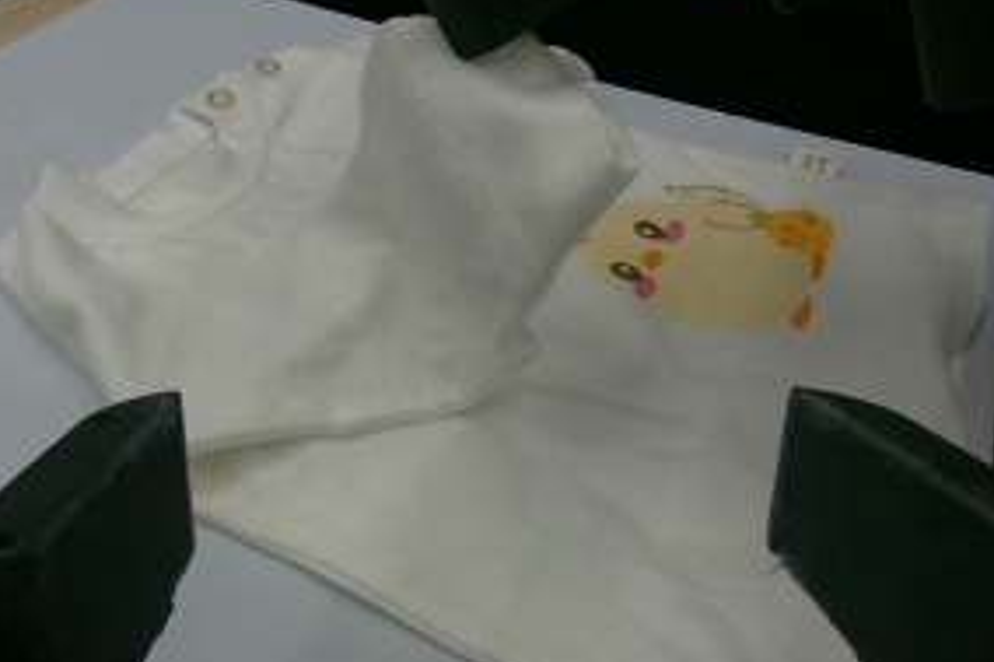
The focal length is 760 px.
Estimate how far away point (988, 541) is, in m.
0.067
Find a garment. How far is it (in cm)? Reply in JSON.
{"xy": [502, 464], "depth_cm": 24.1}
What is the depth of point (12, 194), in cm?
33.1
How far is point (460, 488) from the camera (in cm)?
23.4
